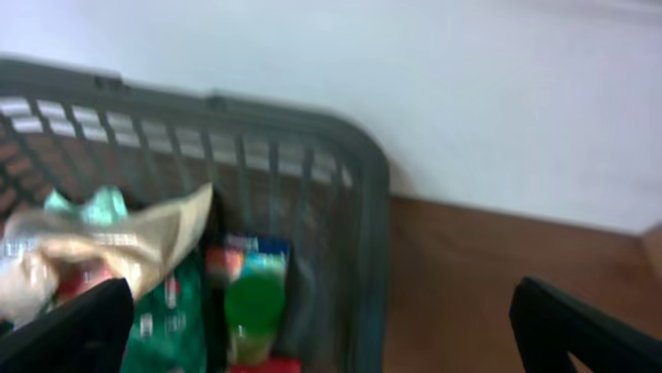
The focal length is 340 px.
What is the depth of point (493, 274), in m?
0.549
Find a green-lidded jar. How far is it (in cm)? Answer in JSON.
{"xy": [253, 305], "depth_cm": 36.7}
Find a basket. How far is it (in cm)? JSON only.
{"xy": [95, 131], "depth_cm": 36.1}
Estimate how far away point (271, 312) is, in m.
0.365
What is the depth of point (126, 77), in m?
0.503
